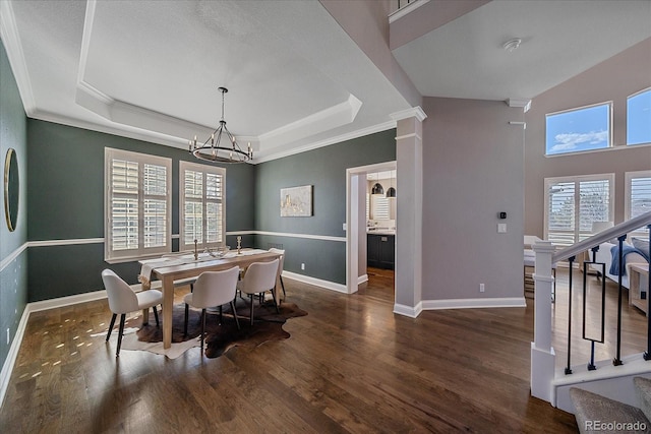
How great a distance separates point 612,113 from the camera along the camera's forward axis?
18.7 feet

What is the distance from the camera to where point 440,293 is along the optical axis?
3584 millimetres

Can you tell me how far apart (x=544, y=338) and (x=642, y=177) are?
21.6 ft

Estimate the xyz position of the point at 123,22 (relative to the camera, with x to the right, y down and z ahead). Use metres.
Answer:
(-1.77, -1.70, 2.17)

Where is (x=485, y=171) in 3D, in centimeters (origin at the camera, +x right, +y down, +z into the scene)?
(230, -66, 355)

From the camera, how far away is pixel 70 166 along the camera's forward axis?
3.72m

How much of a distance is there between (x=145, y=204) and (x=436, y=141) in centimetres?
497

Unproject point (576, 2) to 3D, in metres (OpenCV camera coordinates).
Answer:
(1.91, -1.64, 1.89)

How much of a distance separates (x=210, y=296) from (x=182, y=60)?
256 centimetres

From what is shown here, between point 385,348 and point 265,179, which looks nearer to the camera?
point 385,348

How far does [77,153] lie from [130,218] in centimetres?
117

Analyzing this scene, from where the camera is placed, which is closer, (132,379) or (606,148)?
(132,379)

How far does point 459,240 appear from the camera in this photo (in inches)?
141

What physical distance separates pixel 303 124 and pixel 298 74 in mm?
1547

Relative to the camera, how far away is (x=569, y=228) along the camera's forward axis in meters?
6.14

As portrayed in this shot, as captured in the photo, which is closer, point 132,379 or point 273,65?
point 132,379

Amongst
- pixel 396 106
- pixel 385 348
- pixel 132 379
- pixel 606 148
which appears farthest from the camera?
pixel 606 148

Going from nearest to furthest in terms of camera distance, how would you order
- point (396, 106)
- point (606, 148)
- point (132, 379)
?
1. point (132, 379)
2. point (396, 106)
3. point (606, 148)

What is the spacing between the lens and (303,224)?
512cm

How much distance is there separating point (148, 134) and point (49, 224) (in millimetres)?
1929

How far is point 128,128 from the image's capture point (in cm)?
402

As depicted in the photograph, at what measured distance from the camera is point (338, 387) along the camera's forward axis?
6.39 feet

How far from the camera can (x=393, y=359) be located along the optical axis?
7.65 feet
